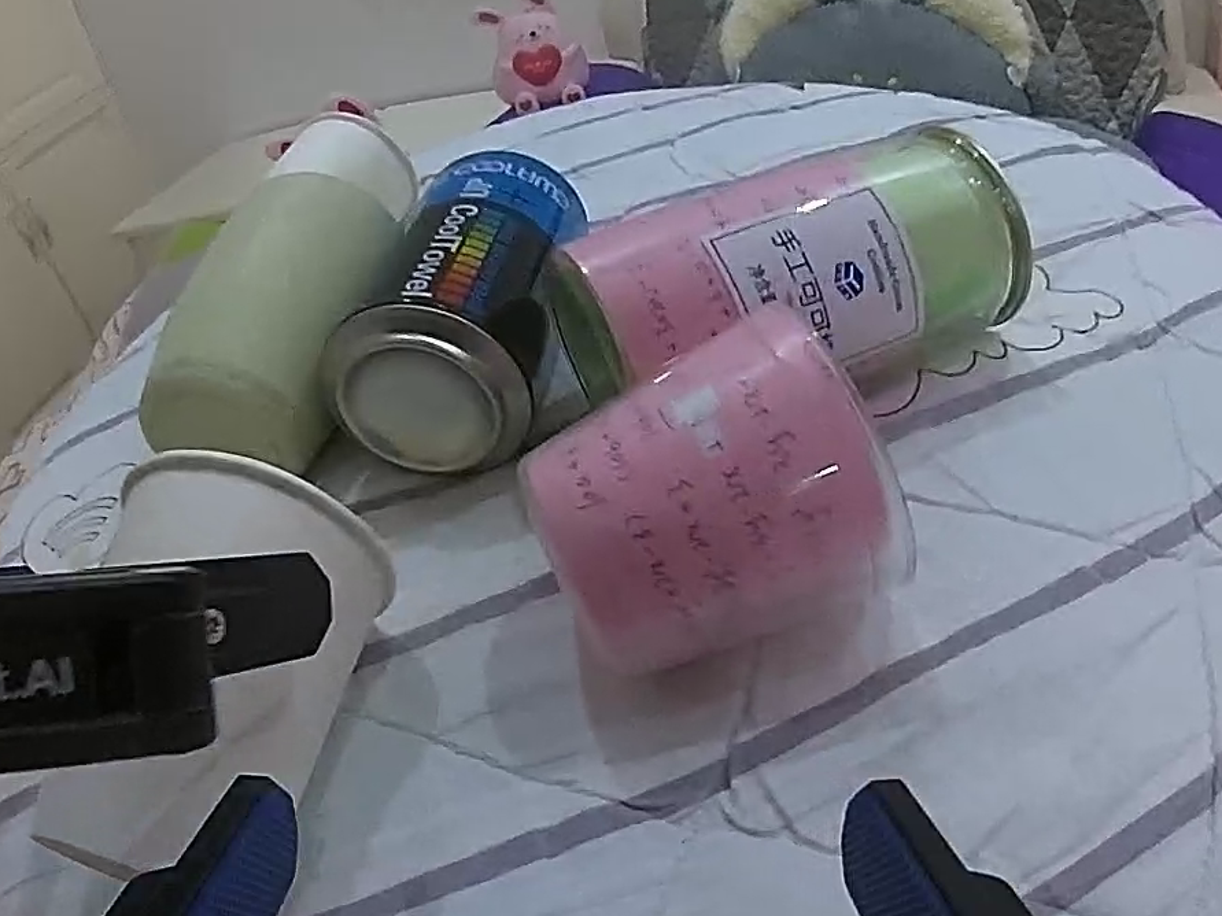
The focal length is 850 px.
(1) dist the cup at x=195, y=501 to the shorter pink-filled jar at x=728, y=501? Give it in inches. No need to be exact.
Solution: 4 in
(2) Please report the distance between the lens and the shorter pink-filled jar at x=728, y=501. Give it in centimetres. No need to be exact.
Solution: 15 cm
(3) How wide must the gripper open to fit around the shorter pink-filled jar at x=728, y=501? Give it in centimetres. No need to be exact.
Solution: 7 cm
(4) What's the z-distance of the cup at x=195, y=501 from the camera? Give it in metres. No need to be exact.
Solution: 0.16 m
